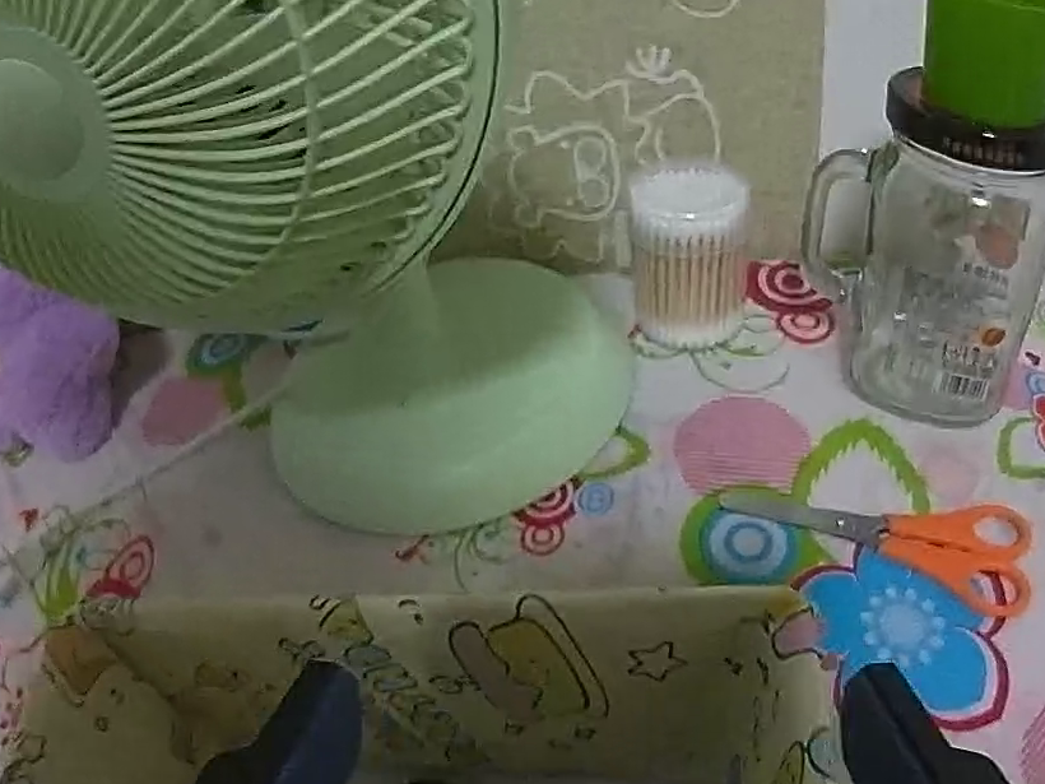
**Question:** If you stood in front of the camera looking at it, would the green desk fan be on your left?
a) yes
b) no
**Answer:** b) no

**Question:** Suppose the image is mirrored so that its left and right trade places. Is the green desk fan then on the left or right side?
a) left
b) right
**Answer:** b) right

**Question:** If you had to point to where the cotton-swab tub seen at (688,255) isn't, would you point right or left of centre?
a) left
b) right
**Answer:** a) left

